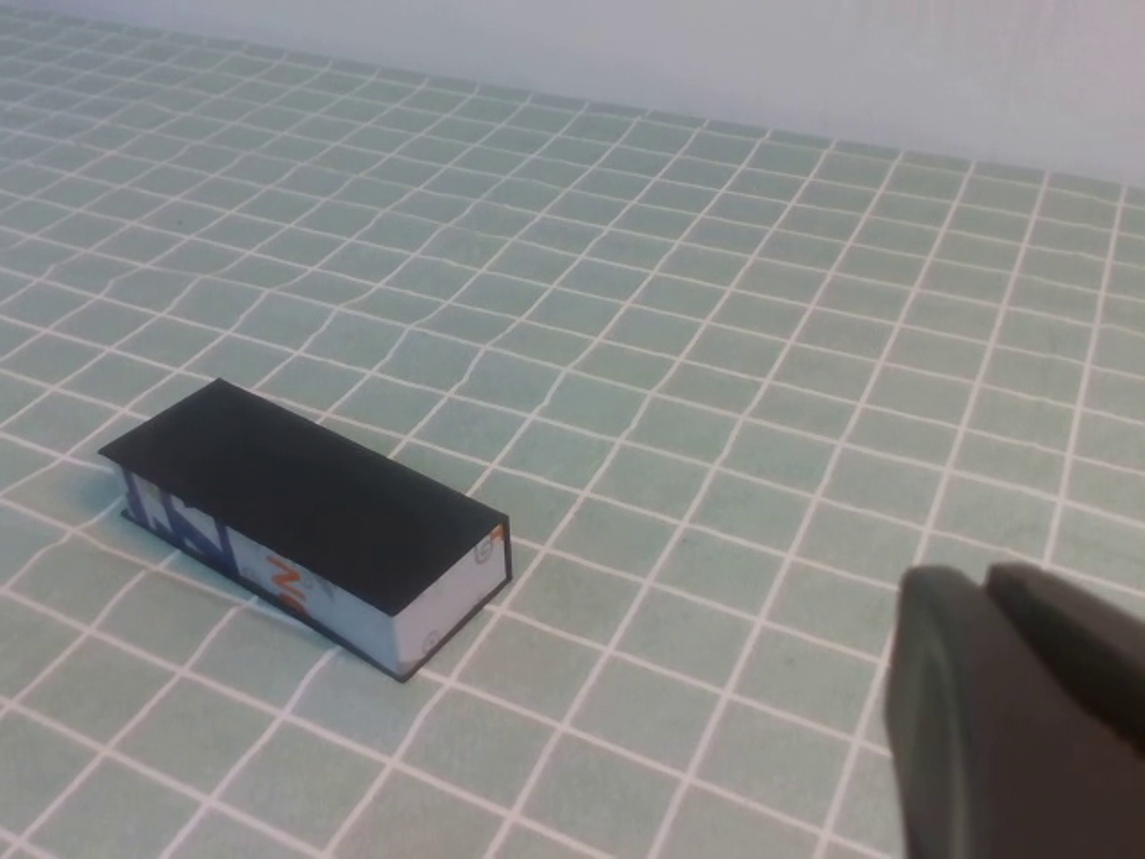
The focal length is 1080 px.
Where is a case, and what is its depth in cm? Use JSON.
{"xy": [306, 527], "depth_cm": 44.1}
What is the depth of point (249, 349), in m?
0.627
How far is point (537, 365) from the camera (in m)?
0.606
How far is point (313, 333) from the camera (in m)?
0.639
